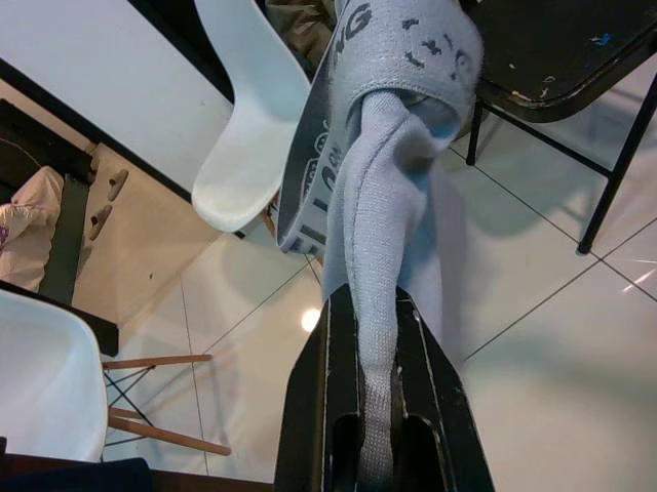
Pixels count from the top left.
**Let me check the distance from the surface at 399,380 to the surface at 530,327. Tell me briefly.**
About 87.9 cm.

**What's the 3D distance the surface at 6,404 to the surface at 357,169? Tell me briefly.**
121.9 cm

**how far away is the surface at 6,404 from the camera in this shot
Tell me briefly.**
95.9 cm or so.

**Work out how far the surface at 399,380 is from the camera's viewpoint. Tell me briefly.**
Maybe 7.1 cm.

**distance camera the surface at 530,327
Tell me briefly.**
84.4 cm from the camera.

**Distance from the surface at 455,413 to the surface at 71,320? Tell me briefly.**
Roughly 109.4 cm.

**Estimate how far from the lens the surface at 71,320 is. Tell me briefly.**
Around 95.3 cm.

